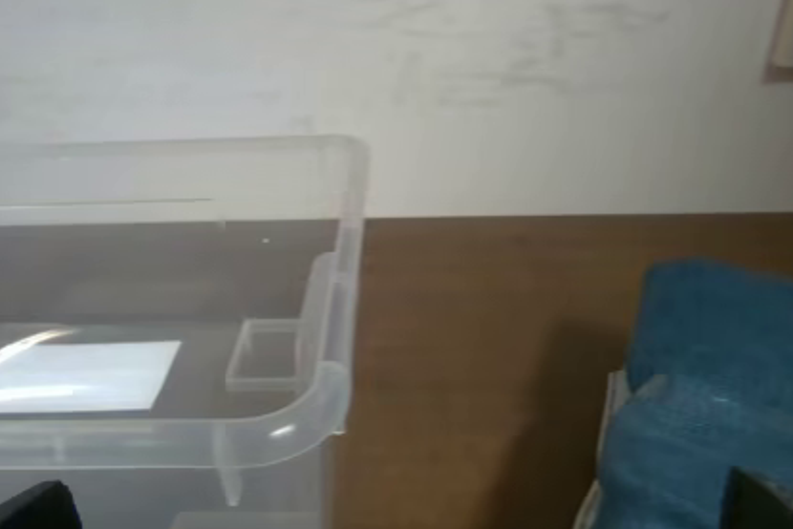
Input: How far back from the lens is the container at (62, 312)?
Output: roughly 17.8 in
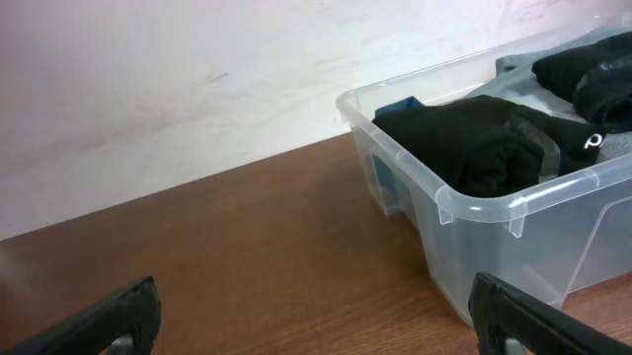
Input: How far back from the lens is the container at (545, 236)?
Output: roughly 7.7 in
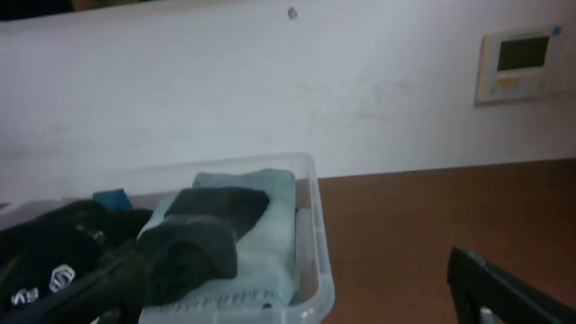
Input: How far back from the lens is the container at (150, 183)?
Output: roughly 17.3 in
